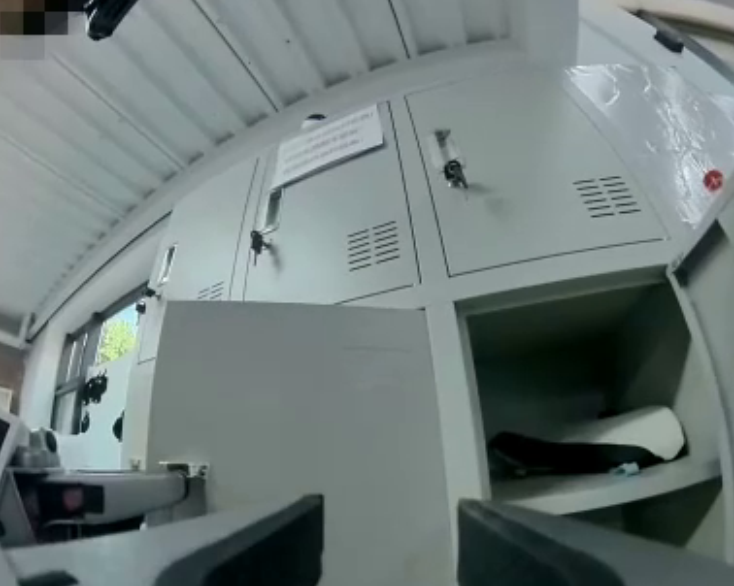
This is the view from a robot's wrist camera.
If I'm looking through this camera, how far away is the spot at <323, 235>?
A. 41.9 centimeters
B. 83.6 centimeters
A
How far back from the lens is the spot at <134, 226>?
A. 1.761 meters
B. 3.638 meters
A
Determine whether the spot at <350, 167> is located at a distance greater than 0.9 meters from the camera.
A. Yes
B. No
B
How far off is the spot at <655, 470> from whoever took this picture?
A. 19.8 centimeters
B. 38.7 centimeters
A
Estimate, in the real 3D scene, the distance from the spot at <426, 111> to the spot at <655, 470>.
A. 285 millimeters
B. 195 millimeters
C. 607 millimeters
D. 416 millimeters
C
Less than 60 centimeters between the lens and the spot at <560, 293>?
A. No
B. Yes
B
